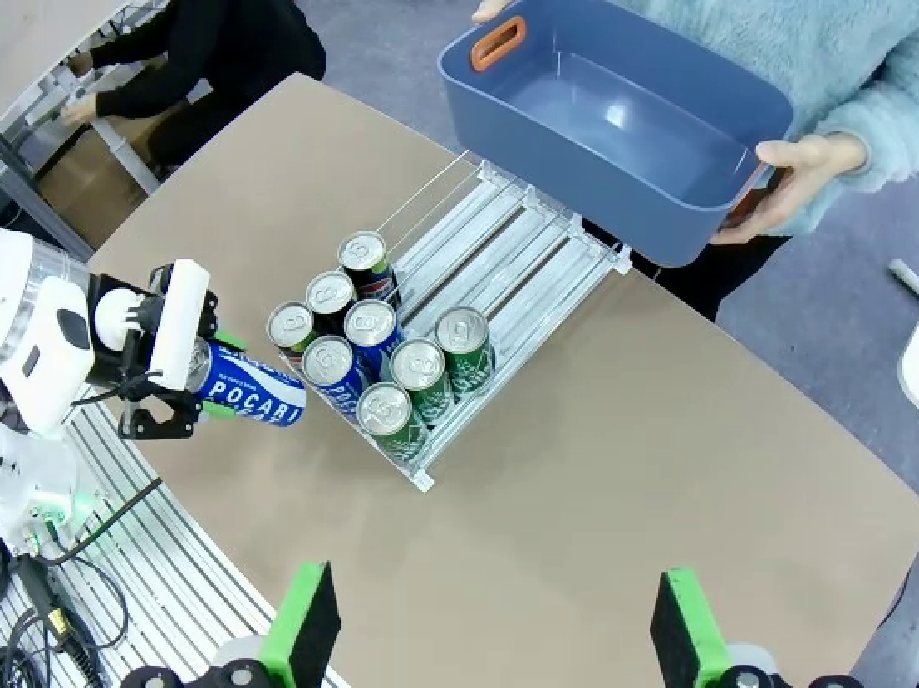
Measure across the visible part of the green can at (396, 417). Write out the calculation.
Real size ≈ 4.5 cm
Endpoints: (374, 438), (411, 404)
Size in pixels = sqrt((411 - 374)^2 + (438 - 404)^2) = 50 px
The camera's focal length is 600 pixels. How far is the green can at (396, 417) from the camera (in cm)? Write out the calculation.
Distance from the camera = focal length * real size / size in pixels = 600 * 4.5 / 50 = 54.0 cm
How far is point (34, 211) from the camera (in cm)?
137.3
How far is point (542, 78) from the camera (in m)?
0.56
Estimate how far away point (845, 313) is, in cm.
163.6
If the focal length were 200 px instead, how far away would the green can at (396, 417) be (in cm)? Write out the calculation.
Distance from the camera = focal length * real size / size in pixels = 200 * 4.5 / 50 = 18.0 cm
